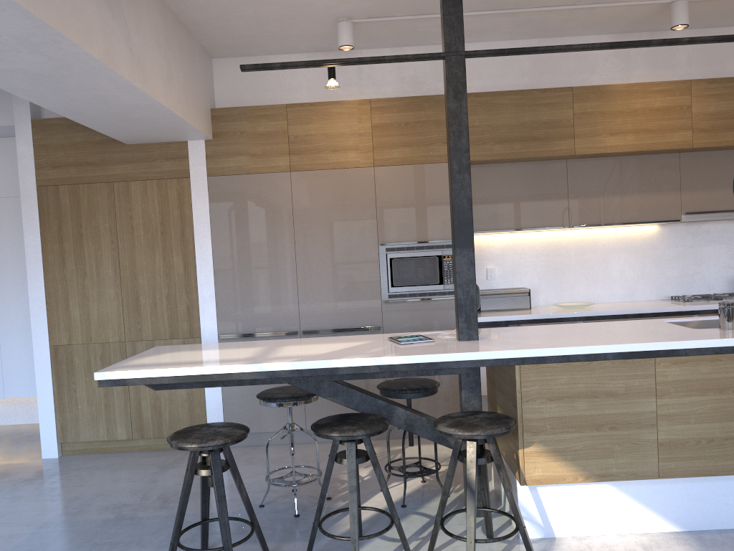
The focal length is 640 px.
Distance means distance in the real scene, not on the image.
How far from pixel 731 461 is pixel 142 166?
4.03m

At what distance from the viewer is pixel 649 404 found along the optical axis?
2847 mm

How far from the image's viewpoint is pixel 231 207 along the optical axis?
180 inches

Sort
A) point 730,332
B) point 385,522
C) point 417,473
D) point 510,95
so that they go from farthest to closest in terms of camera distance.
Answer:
point 510,95 > point 417,473 > point 385,522 > point 730,332

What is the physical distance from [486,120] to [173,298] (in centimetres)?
259

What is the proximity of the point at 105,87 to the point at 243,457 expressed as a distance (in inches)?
102

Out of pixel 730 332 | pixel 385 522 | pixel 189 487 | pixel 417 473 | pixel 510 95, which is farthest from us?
pixel 510 95

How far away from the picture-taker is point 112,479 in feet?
13.6

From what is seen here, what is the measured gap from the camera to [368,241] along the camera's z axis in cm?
458

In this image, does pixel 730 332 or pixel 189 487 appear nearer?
pixel 189 487

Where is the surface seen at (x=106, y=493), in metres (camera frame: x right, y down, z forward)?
(-1.60, 1.27, 3.90)

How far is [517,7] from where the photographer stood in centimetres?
401

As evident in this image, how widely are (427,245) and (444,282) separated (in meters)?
0.29

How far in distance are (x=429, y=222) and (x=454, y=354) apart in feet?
6.19

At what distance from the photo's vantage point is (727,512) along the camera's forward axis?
295cm

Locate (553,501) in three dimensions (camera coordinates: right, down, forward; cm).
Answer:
(87, 100, 296)

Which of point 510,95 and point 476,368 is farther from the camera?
point 510,95

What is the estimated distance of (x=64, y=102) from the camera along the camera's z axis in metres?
3.33

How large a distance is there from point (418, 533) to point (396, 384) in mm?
789

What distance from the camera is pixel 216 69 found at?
4.68 m

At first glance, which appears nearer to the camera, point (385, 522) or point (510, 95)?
point (385, 522)

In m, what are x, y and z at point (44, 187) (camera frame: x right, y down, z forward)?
(-2.33, -0.71, 4.59)

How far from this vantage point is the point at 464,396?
321 cm
